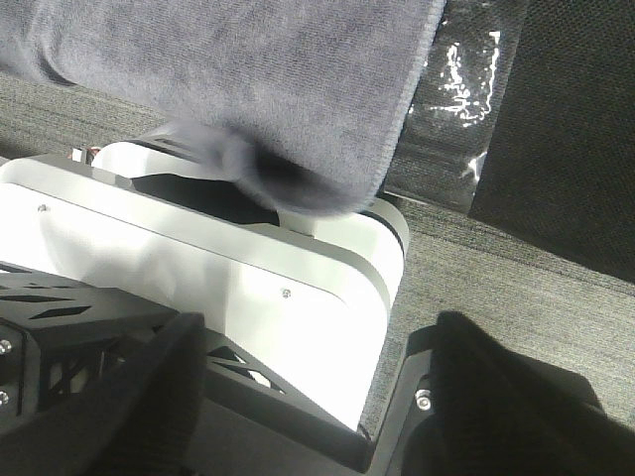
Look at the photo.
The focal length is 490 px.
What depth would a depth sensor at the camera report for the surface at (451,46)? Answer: It's 23 centimeters away.
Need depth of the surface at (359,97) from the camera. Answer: About 24 centimeters.
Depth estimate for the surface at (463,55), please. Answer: 23 centimeters from the camera.
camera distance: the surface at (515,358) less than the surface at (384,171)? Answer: Yep
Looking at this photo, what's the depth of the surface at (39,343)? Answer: The surface at (39,343) sits about 31 centimeters away.
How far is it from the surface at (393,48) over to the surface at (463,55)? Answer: ~3 centimeters
